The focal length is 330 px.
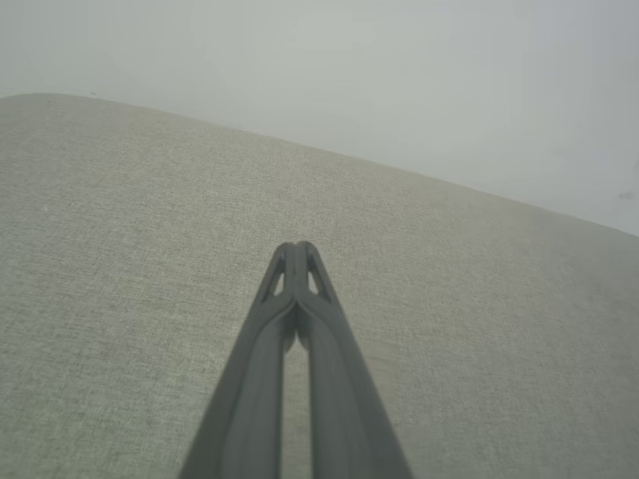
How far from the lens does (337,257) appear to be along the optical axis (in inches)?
10.86

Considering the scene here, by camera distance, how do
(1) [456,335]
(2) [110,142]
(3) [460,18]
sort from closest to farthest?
(1) [456,335] → (2) [110,142] → (3) [460,18]

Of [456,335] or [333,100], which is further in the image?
[333,100]

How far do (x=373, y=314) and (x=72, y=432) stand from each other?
0.18 meters

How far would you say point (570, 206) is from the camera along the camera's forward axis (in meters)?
0.74

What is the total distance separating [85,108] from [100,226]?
25.5 cm

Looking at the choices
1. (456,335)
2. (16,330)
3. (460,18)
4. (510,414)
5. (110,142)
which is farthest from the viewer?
(460,18)

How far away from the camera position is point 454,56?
54.9cm

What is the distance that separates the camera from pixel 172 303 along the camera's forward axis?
0.20m

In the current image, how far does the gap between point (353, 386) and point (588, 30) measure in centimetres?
74.5

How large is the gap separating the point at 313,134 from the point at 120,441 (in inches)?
22.44

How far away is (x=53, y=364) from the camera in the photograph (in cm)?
16.0

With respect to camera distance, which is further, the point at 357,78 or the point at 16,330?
the point at 357,78

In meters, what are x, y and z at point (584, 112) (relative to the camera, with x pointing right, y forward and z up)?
(0.503, 0.611, 0.241)

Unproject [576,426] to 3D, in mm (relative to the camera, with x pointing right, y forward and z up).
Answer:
(177, 225, -129)

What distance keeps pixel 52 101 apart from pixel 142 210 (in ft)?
0.92

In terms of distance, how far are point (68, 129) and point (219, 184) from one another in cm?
18.3

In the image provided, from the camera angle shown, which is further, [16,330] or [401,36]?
[401,36]

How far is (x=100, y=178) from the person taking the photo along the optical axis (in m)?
0.27

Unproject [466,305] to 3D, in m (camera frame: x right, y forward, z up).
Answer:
(0.121, 0.276, -0.055)

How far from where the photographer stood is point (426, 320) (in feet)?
0.83

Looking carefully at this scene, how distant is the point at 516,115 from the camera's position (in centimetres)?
61.3

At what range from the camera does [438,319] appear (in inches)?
10.07
